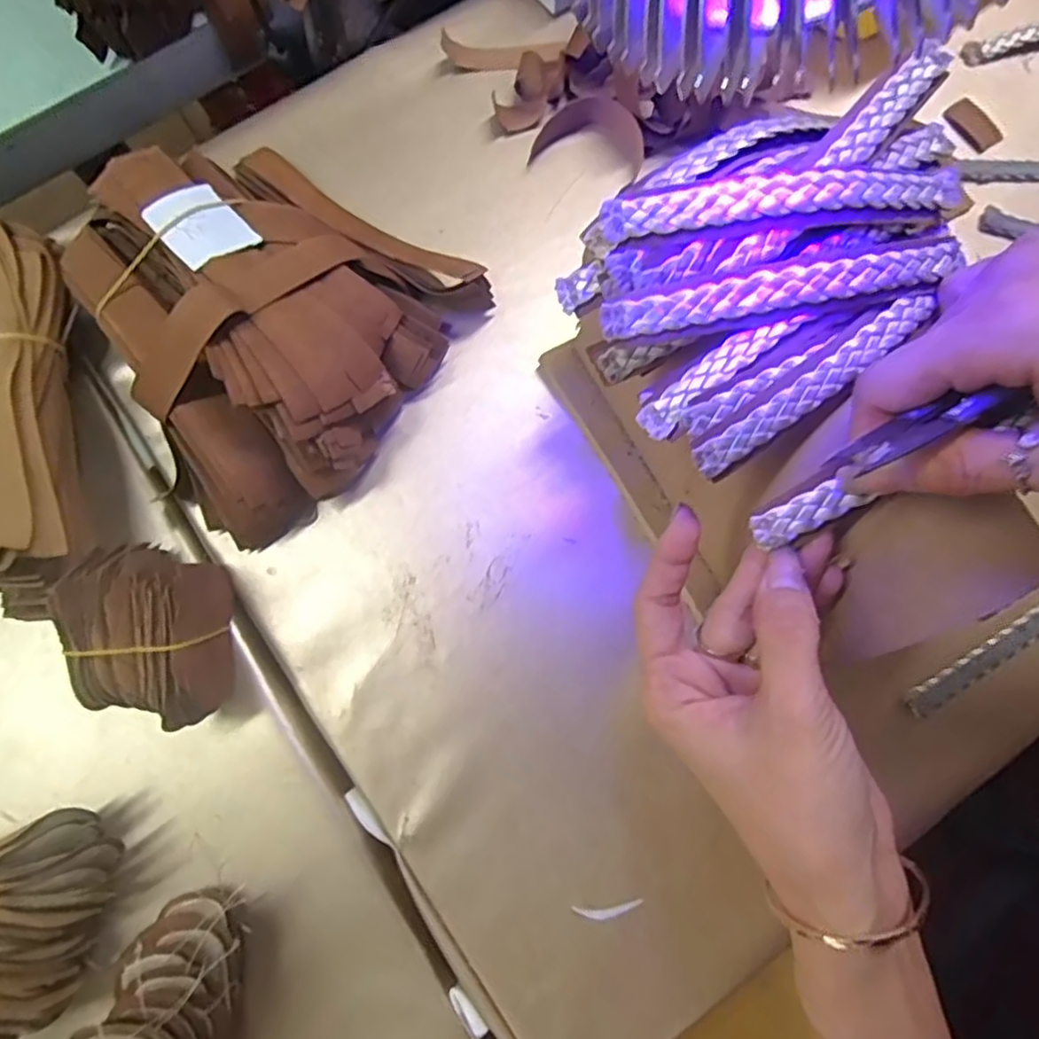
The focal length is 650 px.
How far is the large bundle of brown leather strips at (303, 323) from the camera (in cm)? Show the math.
Edge pixels: (93, 183), (397, 414)
Real size ≈ 18.9 cm
Size in the image = √((397 − 93)² + (414 − 183)²) = 382 px
Distance = focal length × real size ÷ size in the image = 650 × 18.9 ÷ 382 = 32.2 cm
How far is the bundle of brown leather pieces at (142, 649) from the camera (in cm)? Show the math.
Edge pixels: (47, 602), (234, 602)
Real size ≈ 8.7 cm
Size in the image = 234 − 47 = 187 px
Distance = focal length × real size ÷ size in the image = 650 × 8.7 ÷ 187 = 30.2 cm
